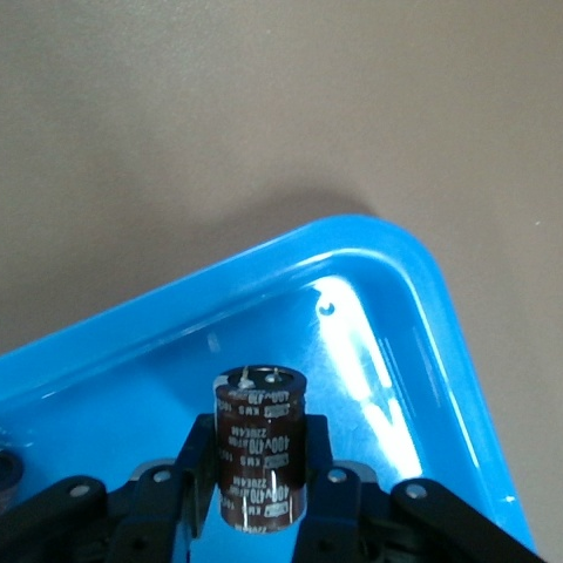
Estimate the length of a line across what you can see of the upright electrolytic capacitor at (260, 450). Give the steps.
Actual size: about 5.1 cm
Endpoints: (260, 366), (260, 533)
Apparent size = 533 - 366 = 167 px
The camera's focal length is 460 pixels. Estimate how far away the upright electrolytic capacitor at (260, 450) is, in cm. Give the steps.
Depth = focal length * actual size / apparent size = 460 * 5.1 / 167 = 14.0 cm
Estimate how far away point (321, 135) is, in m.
0.172
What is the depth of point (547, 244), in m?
0.190
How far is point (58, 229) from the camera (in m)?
0.167
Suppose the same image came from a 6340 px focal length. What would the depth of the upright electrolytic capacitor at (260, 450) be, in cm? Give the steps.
Depth = focal length * actual size / apparent size = 6340 * 5.1 / 167 = 193.6 cm
